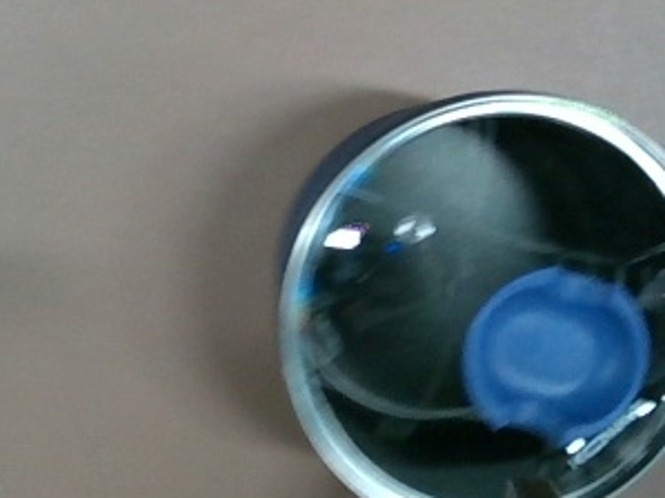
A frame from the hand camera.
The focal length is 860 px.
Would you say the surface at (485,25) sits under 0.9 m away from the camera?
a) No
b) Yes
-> b) Yes
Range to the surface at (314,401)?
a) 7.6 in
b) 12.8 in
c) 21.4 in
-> b) 12.8 in
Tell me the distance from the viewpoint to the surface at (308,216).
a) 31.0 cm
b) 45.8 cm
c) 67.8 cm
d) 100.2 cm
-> a) 31.0 cm
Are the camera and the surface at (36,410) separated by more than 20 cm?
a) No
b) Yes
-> b) Yes
